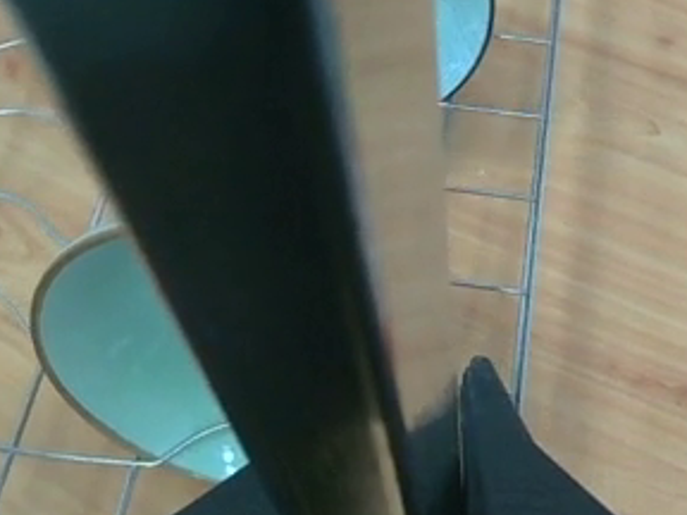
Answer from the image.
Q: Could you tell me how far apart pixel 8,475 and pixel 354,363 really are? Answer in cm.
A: Around 35.1 cm
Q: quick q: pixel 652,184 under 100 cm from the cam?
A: Yes
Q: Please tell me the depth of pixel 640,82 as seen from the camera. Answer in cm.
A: Around 45.2 cm
